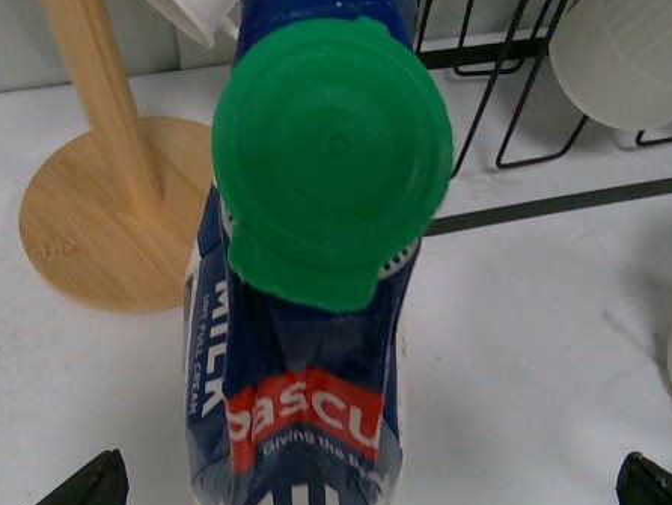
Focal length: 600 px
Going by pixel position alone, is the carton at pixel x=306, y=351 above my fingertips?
Yes.

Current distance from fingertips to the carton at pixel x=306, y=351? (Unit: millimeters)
The gap is 23 mm.

